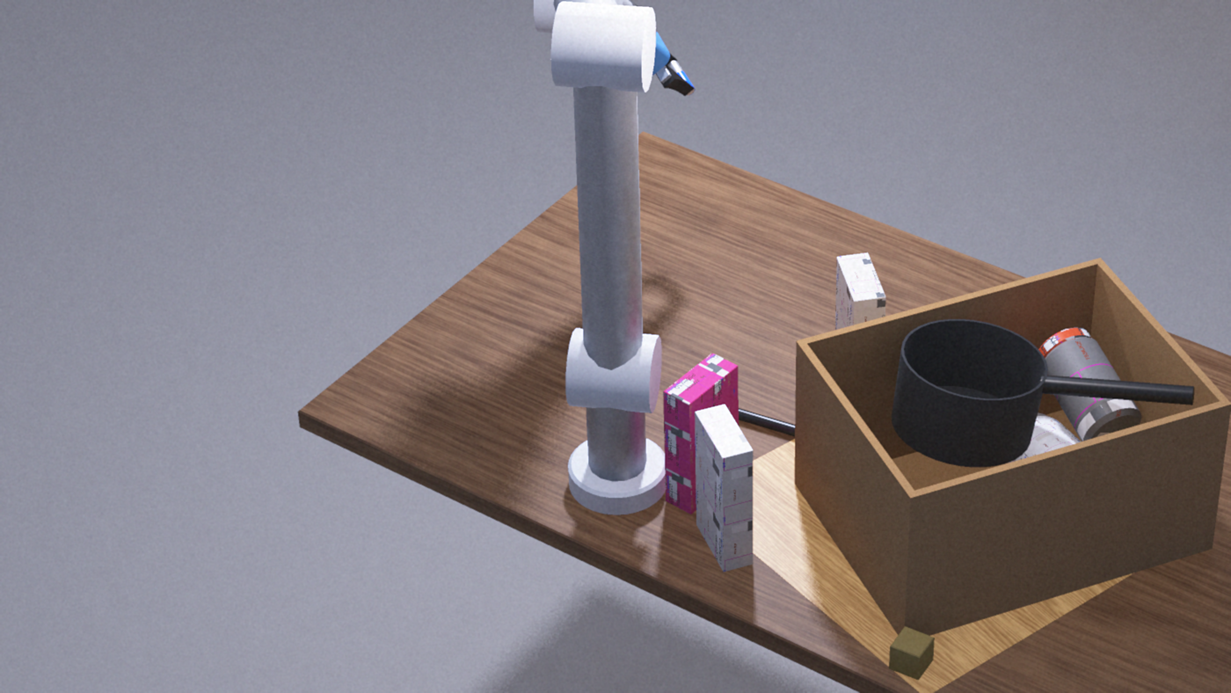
- How far back from the lens is the cube at pixel (911, 652)?
- 321 cm
- What is the depth value of the surface at (857, 490)?
- 329 cm
- What depth would a depth sensor at the camera report for the pot at pixel (987, 374)?
- 343 cm
- Camera distance of the surface at (682, 451)?
- 340 cm
- What is the direct line distance between the jar at pixel (1087, 363) and the cube at pixel (911, 652)?
- 41 cm
- Find the distance between the box at pixel (724, 487) and the surface at (609, 425).
- 18 cm
